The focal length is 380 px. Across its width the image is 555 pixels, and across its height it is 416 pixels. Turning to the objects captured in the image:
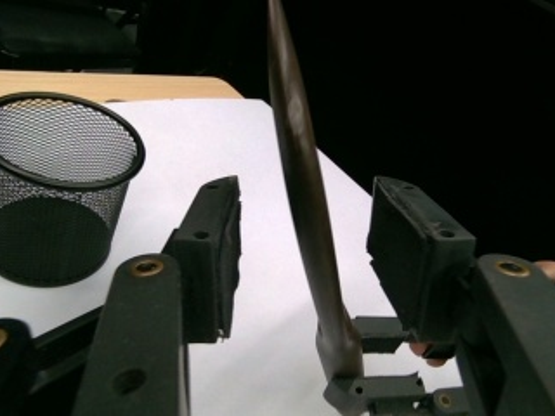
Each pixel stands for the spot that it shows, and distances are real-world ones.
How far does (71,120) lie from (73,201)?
2.97 inches

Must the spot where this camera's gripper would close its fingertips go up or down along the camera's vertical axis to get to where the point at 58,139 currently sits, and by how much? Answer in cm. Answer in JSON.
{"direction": "up", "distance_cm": 4.9}

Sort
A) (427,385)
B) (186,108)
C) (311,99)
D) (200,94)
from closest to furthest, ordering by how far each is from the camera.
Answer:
1. (427,385)
2. (186,108)
3. (200,94)
4. (311,99)

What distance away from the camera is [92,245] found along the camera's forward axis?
9.96 inches

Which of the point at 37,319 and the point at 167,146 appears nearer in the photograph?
the point at 37,319

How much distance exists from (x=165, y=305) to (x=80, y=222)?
195 mm

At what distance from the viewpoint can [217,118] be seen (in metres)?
0.530

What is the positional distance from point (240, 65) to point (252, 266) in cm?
128.5

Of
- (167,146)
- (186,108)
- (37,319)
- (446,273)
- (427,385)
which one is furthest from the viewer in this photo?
(186,108)

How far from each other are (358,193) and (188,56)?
3.720 ft

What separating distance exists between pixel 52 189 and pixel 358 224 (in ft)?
1.237

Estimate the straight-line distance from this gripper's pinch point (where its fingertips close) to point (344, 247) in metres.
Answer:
0.347

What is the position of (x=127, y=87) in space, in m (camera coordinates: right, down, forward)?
(-0.207, -0.166, 0.519)

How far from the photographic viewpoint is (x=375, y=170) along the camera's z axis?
1.290 metres

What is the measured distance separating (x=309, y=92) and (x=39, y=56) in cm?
82.6

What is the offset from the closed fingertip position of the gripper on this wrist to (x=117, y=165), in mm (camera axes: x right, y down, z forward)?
(-125, -32, 156)

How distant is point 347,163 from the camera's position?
134.3 centimetres

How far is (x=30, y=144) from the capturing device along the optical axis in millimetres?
243

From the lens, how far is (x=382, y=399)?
15.9 cm

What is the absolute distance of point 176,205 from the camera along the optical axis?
14.51 inches

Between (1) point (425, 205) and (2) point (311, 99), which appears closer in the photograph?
(1) point (425, 205)

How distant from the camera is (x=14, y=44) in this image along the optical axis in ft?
2.731

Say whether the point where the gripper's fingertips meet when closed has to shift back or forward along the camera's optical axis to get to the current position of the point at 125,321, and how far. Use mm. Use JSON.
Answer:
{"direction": "back", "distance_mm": 54}

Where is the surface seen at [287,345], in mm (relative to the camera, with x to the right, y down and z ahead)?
(8, 114, 311)

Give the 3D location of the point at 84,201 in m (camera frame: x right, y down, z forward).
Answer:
(-0.111, -0.004, 0.216)

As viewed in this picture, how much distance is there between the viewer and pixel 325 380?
0.996 feet

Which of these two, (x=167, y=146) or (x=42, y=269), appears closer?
(x=42, y=269)
